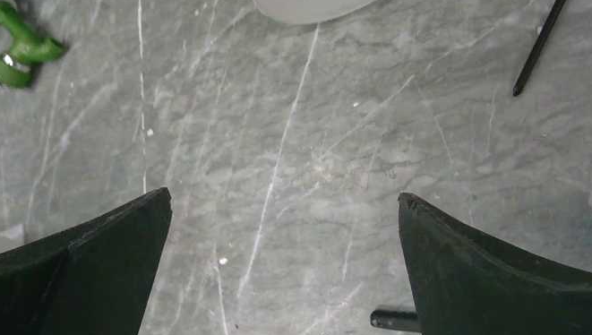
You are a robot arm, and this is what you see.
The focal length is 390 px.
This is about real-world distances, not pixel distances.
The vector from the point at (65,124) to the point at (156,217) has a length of 36 centimeters.
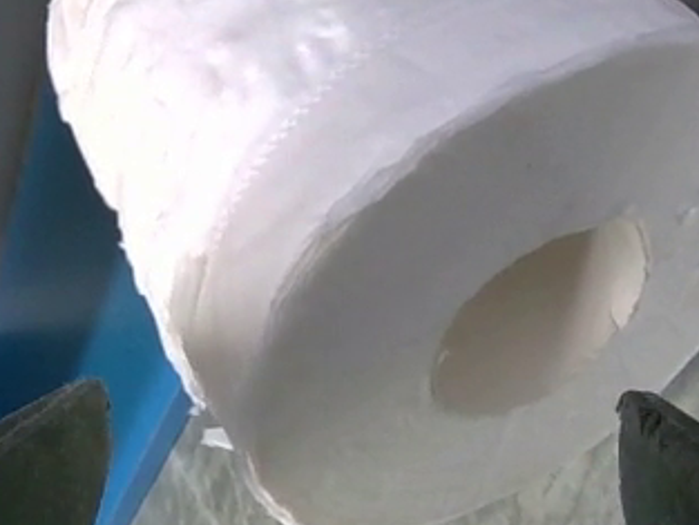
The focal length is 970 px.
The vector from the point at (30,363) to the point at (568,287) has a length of 44 centimeters.
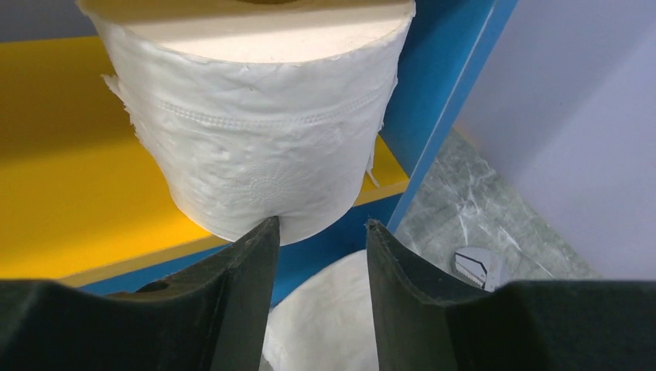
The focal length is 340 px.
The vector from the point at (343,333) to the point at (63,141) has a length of 19 centimeters.
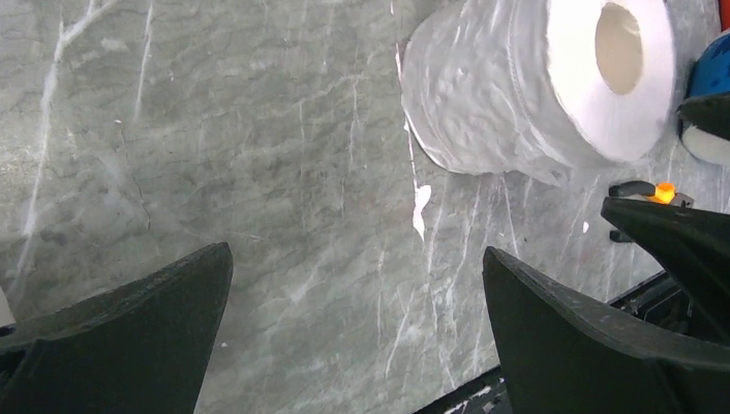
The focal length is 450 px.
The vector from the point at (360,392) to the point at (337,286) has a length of 6 centimeters.
